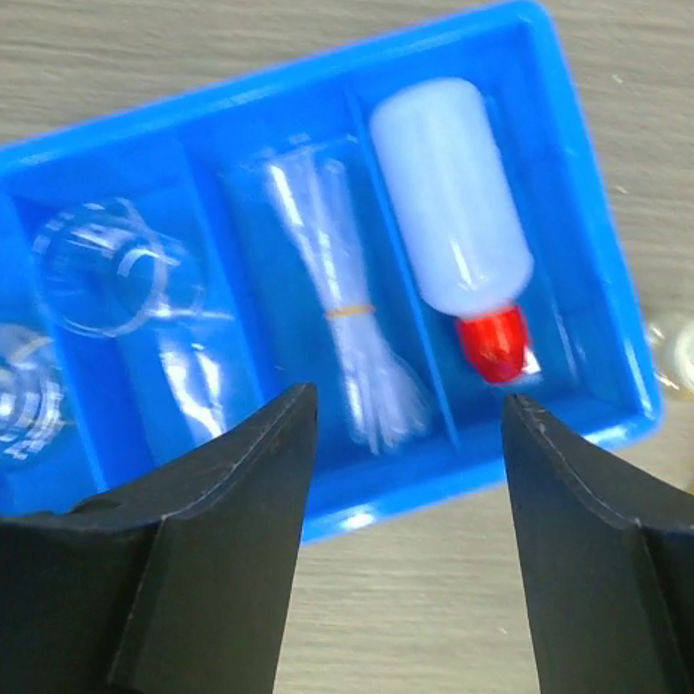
With the least rotation, the arm should get the blue divided tray at <177, 156> off the edge of the image. Should the camera yaw left or right?
A) right
B) left
=> A
Imagine arms parked at each side of the frame. Which arm, left or right, would need to stretch more to reach the blue divided tray at <177, 156>?
A) left
B) right
=> B
